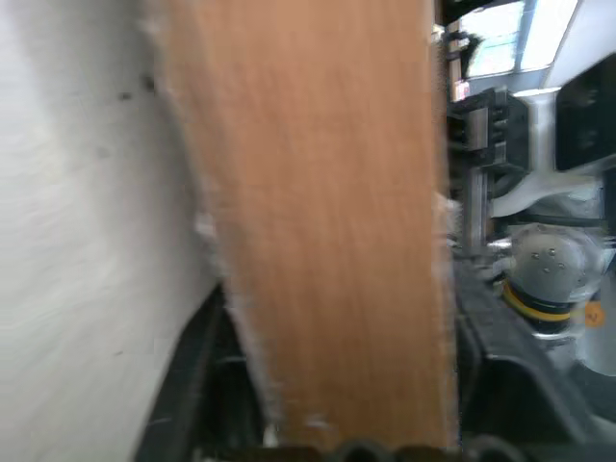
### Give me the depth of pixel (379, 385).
6.0 cm.

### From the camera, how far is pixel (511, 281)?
28.1 cm.

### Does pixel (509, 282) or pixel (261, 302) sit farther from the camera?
Pixel (509, 282).

